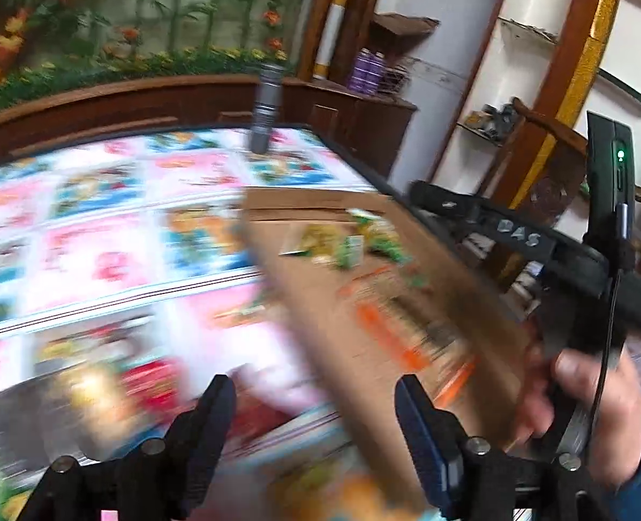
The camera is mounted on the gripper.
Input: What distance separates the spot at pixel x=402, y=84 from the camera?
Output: 5.1 ft
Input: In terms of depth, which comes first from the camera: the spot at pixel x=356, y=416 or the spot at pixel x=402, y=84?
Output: The spot at pixel x=356, y=416
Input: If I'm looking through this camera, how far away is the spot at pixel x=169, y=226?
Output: 1.1 ft
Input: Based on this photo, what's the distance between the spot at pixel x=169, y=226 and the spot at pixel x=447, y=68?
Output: 5.3 ft
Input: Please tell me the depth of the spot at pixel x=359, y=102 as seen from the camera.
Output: 4.5 ft
